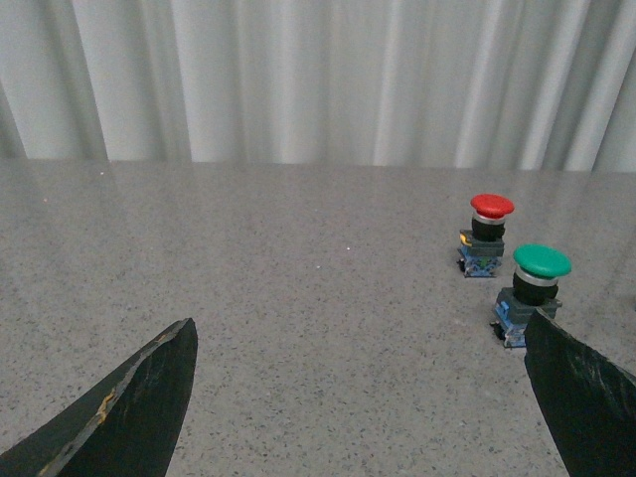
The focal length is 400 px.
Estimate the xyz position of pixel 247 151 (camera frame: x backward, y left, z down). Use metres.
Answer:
(-0.698, 0.123, -0.163)

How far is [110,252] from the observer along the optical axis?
424 millimetres

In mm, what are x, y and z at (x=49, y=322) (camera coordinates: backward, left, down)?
(-325, 222, 65)

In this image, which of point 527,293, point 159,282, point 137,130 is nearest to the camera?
point 527,293

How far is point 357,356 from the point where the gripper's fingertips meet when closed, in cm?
20.5

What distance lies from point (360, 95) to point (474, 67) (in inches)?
7.15

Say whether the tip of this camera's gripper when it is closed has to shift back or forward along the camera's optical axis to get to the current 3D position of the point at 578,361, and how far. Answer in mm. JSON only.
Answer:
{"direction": "back", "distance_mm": 21}

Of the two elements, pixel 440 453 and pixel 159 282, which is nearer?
pixel 440 453

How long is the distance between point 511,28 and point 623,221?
323 mm

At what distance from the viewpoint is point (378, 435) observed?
239 millimetres

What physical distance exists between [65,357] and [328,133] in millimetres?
510

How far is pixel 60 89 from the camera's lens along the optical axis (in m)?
0.659

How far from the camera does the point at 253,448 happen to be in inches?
9.05

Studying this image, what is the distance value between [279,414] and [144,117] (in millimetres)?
601

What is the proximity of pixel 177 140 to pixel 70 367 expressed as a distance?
499 millimetres

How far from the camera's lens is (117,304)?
0.347 meters

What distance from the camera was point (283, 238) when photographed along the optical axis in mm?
454

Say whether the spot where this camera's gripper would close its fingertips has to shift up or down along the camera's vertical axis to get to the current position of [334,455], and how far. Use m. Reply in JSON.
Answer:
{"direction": "down", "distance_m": 0.100}

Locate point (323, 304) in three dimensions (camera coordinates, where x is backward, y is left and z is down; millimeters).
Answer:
(-350, -5, 53)

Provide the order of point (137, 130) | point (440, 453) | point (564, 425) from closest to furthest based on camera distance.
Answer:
point (564, 425) < point (440, 453) < point (137, 130)

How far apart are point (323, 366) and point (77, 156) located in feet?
2.173

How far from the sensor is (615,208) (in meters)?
0.544

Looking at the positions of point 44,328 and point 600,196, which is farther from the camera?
point 600,196

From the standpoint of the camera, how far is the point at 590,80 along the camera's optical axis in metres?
0.623

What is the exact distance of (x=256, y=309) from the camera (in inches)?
13.51

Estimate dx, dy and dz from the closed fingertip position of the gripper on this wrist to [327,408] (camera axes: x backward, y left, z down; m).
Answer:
(-0.153, 0.003, 0.085)
